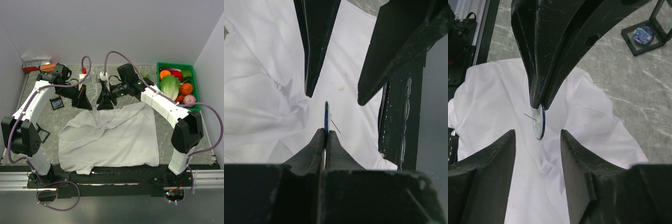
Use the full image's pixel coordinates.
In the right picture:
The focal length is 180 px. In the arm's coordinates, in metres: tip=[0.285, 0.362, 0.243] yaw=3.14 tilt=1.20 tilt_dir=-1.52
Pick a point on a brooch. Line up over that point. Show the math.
Brooch: at (540, 123)
Going straight down, the gripper lands at: (540, 136)
Gap right in the image ≈ 0.001 m
Gap up in the image ≈ 0.010 m
Image right, in the arm's axes = (cos(yaw), sin(yaw)) = (cos(3.14), sin(3.14)) = (-1.000, 0.002)
Image up, in the arm's axes = (-sin(yaw), cos(yaw)) = (-0.002, -1.000)
Move = gap right × image right + gap up × image up = 0.001 × (-1.000, 0.002) + 0.010 × (-0.002, -1.000) = (-0.001, -0.010) m
Goal = tip + move = (0.285, 0.362) + (-0.001, -0.010) = (0.284, 0.352) m
Length of the move = √((-0.001)² + (-0.010)²) = 0.010 m
Already lined up (within 0.02 m)? 0.010 < 0.02, so yes
